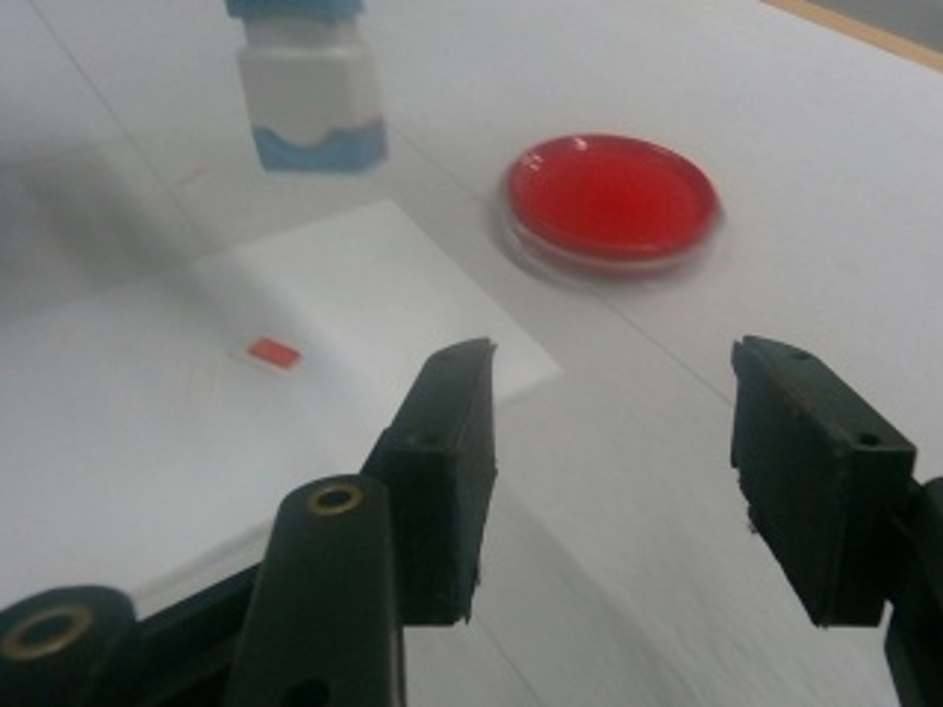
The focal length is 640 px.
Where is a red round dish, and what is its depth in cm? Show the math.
Location: (614, 198)
Endpoints: (511, 200), (714, 200)
Size in pixels = 714 - 511 = 203 px
Real size ≈ 7.2 cm
Distance = focal length * real size / size in pixels = 640 * 7.2 / 203 = 22.7 cm
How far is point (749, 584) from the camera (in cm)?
14.6
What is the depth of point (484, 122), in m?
0.283
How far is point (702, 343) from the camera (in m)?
0.199
